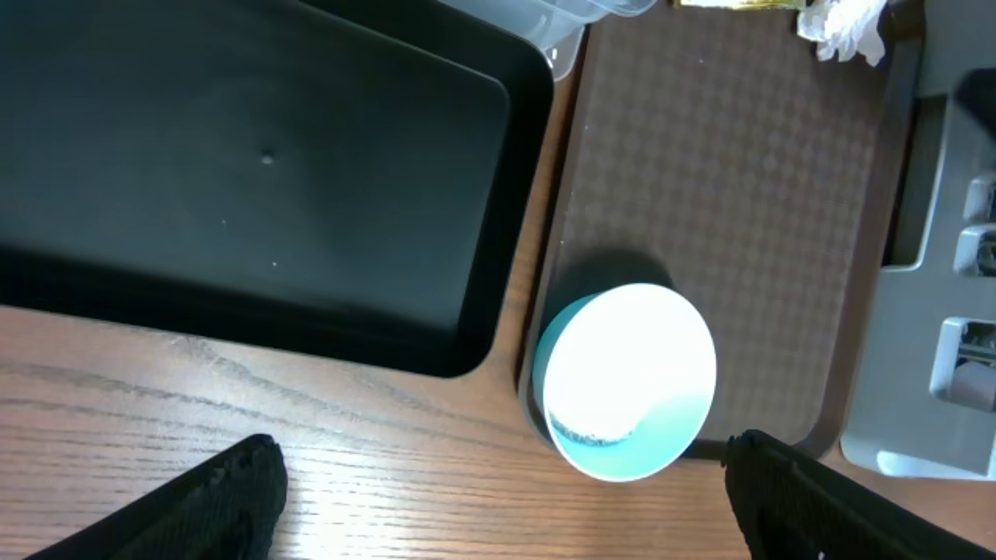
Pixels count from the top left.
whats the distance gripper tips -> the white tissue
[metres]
0.416 m
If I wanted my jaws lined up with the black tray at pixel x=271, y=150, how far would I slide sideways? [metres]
left 0.121 m
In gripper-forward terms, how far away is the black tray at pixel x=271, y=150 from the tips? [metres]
0.197 m
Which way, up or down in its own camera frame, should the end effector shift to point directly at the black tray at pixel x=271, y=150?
up
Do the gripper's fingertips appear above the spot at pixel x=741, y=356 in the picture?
no
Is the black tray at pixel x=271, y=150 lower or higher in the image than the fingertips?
higher
